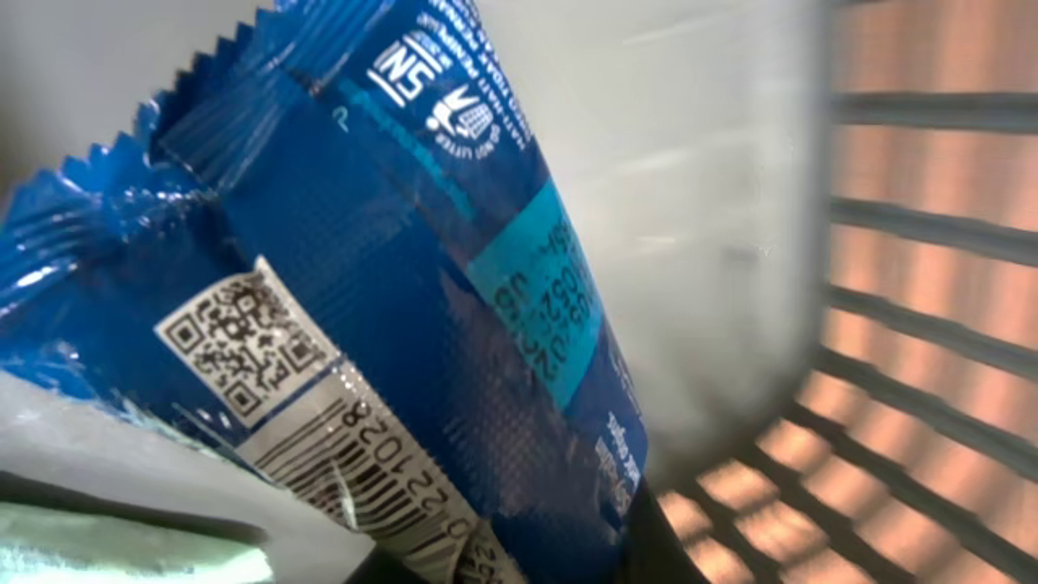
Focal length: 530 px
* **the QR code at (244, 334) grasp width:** 12 mm
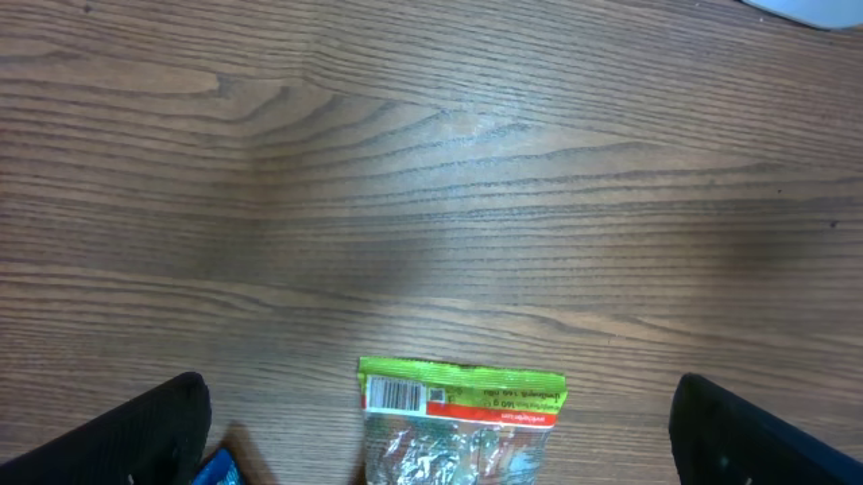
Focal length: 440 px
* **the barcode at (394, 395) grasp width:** 24 mm
